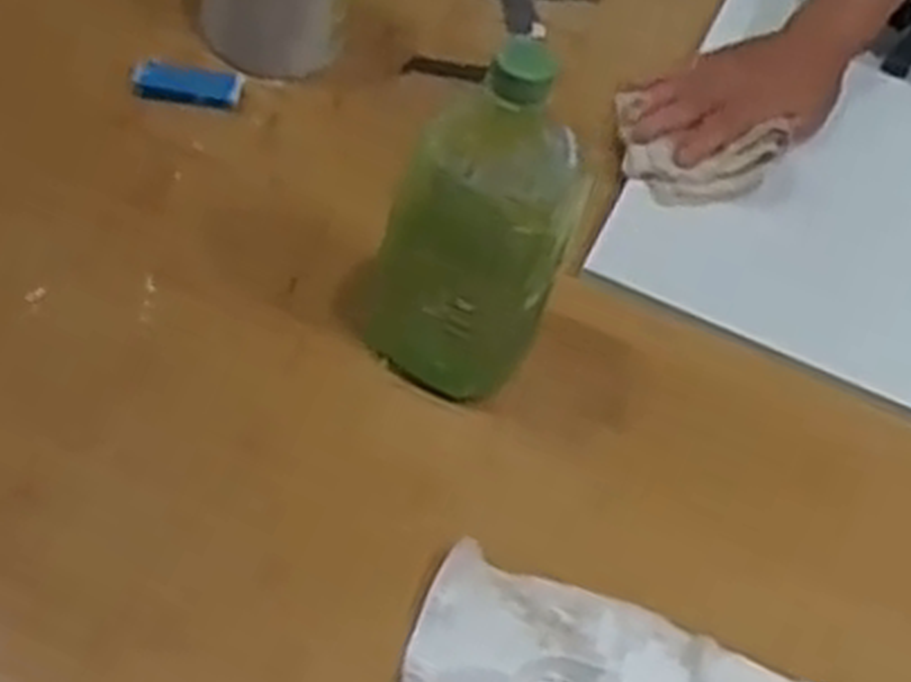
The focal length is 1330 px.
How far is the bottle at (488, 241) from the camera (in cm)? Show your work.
Opposite edges: (548, 45), (420, 386)
Actual size ~ 18.7 cm
Size in the image = sqrt((548 - 420)**2 + (386 - 45)**2) = 364 px
Distance from the camera = focal length * actual size / size in the image = 1330 * 18.7 / 364 = 68.3 cm
